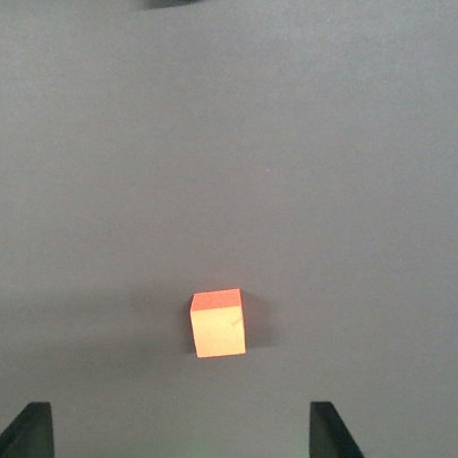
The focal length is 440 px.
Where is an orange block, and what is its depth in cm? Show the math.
Pixel: (217, 314)
Endpoints: (214, 291), (221, 355)
Size in the image = √((221 - 214)² + (355 - 291)²) = 64 px
Actual size ≈ 8.1 cm
Depth = focal length × actual size / size in the image = 440 × 8.1 / 64 = 55.7 cm
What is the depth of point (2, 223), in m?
0.57
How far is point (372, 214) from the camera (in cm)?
53.4
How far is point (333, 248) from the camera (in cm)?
54.9
